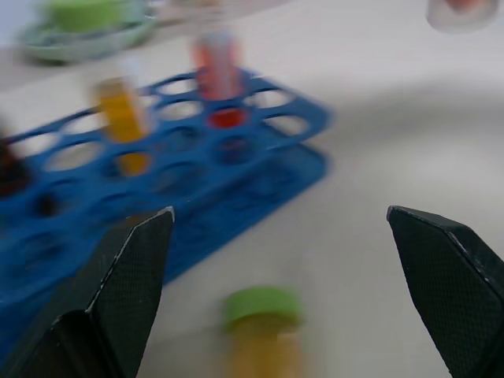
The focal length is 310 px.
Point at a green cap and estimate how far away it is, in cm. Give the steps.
Position in the image: (263, 304)
Edges: (225, 306), (300, 303)
Apparent size = √((300 − 225)² + (306 − 303)²) = 75 px
Actual size ≈ 3.0 cm
Depth = focal length × actual size / apparent size = 310 × 3.0 / 75 = 12.4 cm
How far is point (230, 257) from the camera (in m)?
0.171
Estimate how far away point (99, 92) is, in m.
0.159
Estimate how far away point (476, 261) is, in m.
0.064
